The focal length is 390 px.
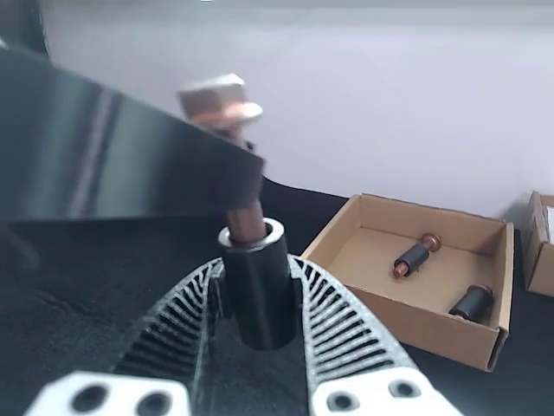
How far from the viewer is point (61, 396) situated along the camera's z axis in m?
0.070

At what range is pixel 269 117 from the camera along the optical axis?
509 millimetres

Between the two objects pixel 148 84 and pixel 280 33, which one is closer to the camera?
pixel 280 33

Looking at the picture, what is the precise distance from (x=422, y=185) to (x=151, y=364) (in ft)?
1.400

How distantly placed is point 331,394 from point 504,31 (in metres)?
0.409

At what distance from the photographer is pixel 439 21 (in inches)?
15.27

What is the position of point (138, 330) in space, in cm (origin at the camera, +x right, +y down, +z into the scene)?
(-3.1, 2.9, 9.0)

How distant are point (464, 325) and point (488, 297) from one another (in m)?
0.065

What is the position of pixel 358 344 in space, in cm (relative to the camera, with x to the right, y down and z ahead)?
(1.9, 3.3, 9.0)

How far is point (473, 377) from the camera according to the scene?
25.9 cm

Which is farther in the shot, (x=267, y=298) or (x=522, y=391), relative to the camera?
(x=522, y=391)

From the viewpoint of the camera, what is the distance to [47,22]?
60.6 centimetres

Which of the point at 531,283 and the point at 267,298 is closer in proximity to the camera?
the point at 267,298

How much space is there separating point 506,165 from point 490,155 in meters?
0.019

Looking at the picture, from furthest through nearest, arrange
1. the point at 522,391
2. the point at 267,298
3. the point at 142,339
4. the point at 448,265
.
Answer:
1. the point at 448,265
2. the point at 522,391
3. the point at 267,298
4. the point at 142,339

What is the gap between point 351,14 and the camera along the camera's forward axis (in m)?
0.419

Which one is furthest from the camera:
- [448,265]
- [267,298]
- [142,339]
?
[448,265]

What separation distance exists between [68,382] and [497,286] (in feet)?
1.105

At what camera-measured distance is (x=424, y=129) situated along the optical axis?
433 mm

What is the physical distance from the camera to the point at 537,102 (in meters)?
0.379

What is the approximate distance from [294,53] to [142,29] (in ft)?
0.743

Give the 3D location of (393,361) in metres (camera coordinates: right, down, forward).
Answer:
(0.026, 0.034, 0.085)

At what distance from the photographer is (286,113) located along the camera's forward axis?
1.626 ft
